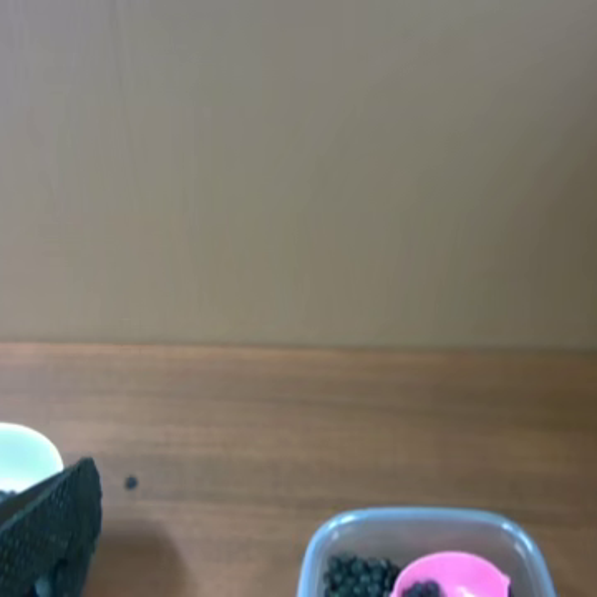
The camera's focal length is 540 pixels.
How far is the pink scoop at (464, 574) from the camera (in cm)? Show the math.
Real size ≈ 7.0 cm
Edge pixels: (400, 574), (503, 574)
Size in the image = 503 - 400 = 103 px
Distance = focal length · real size / size in the image = 540 · 7.0 / 103 = 36.7 cm
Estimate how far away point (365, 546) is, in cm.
38.8
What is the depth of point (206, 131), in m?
0.541
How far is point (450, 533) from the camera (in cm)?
38.4
